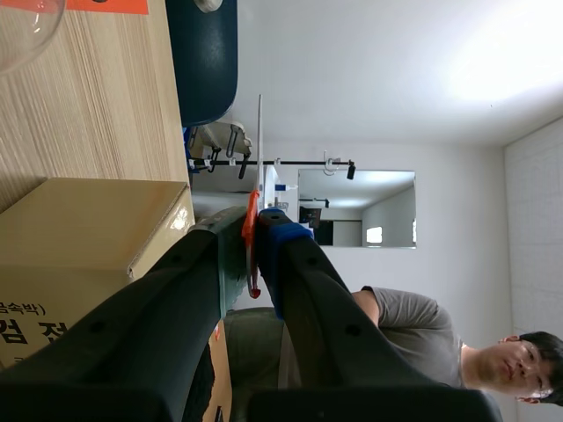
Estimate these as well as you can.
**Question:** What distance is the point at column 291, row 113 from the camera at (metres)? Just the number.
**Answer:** 2.17

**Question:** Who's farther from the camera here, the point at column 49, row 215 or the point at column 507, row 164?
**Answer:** point at column 507, row 164

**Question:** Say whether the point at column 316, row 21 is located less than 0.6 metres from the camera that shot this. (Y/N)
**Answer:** N

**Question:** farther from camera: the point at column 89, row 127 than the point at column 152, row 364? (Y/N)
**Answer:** Y

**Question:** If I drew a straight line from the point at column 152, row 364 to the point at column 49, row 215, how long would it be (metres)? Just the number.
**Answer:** 0.18

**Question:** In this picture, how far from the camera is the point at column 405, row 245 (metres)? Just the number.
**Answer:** 2.66

